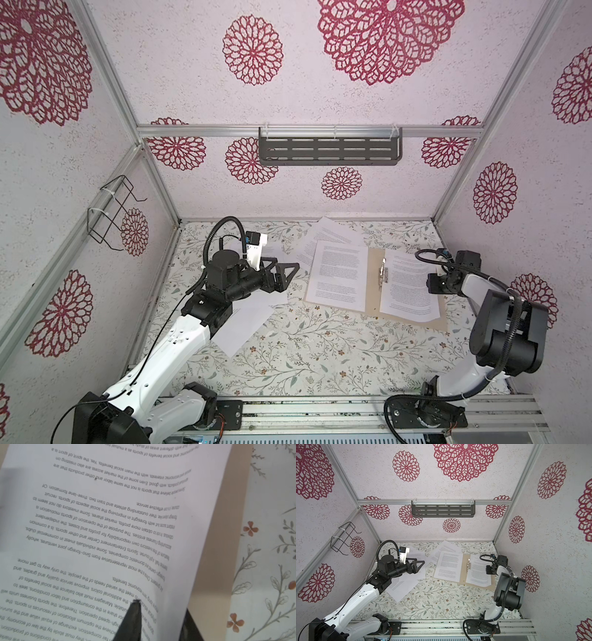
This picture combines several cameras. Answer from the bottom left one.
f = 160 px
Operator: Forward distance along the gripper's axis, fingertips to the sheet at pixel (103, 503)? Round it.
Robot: That'd be 7 centimeters.
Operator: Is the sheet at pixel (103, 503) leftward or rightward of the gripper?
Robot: Left!
